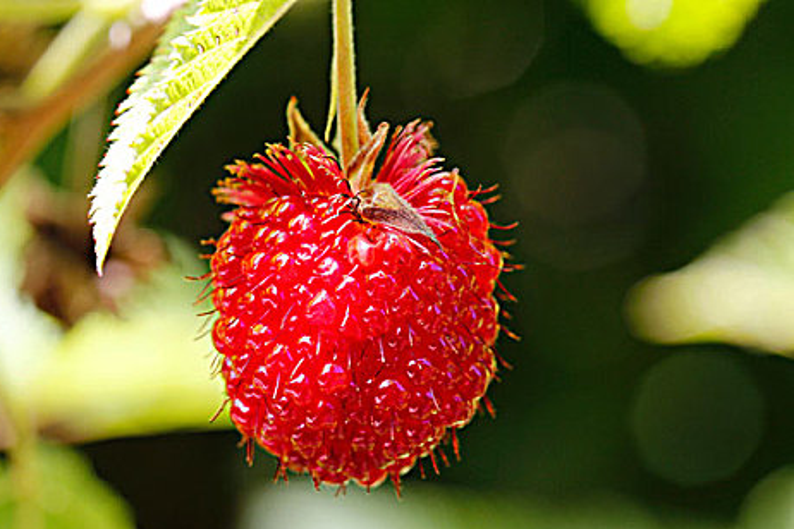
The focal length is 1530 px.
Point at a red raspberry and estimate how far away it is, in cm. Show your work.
Position in the image: (353, 308)
Opposite edges: (360, 483), (380, 129)
Size in pixels = sqrt((380 - 360)**2 + (483 - 129)**2) = 355 px
Physical size ~ 2.1 cm
Distance = focal length * physical size / size in pixels = 1530 * 2.1 / 355 = 9.1 cm
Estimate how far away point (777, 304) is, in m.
0.13
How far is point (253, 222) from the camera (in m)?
0.09
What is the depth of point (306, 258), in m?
0.09
